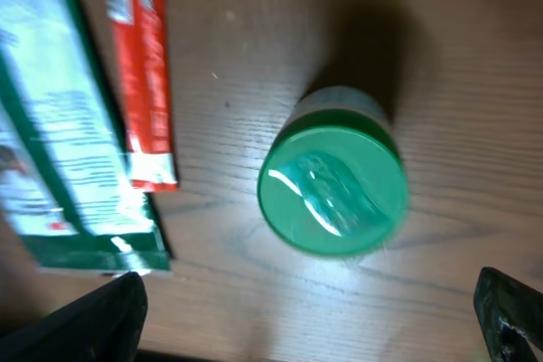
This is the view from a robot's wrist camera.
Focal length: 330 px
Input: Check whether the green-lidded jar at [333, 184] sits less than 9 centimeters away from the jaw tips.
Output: Yes
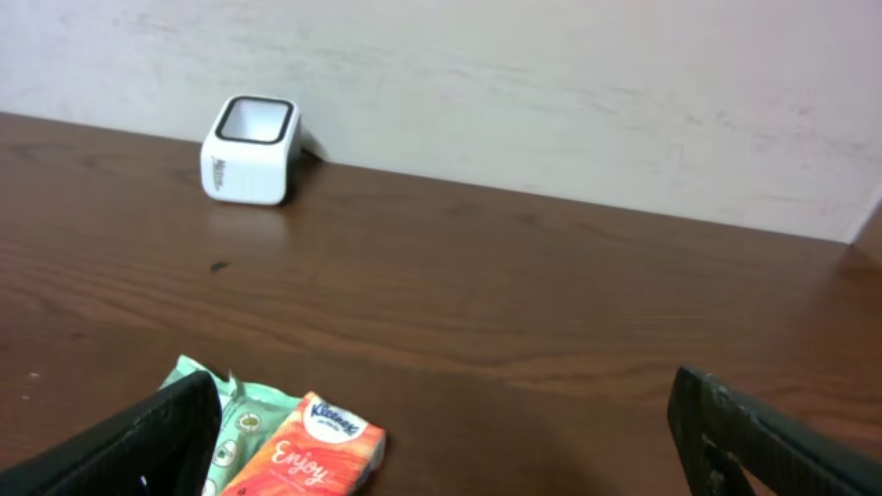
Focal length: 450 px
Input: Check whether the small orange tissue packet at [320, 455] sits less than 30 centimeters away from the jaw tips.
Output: Yes
